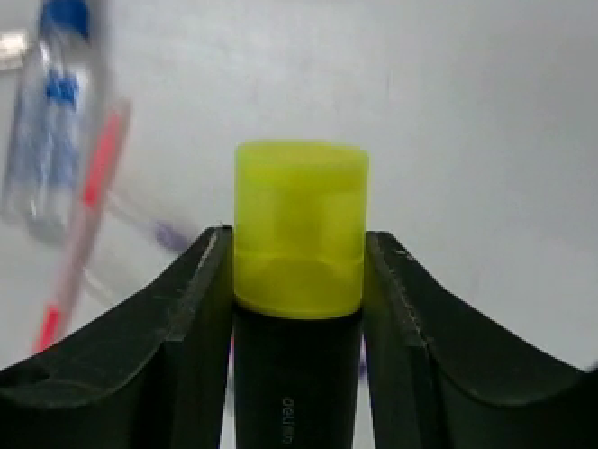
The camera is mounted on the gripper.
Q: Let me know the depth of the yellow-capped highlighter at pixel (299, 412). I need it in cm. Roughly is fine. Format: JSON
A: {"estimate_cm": 14}
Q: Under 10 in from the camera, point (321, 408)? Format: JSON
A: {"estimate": true}
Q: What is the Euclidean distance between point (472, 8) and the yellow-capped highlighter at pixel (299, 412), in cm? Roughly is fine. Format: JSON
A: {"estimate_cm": 23}
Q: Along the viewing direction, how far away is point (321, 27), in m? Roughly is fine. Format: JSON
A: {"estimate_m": 0.32}
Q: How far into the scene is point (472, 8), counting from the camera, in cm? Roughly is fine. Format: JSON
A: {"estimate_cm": 31}
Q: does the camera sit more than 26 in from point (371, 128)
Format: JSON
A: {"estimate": false}
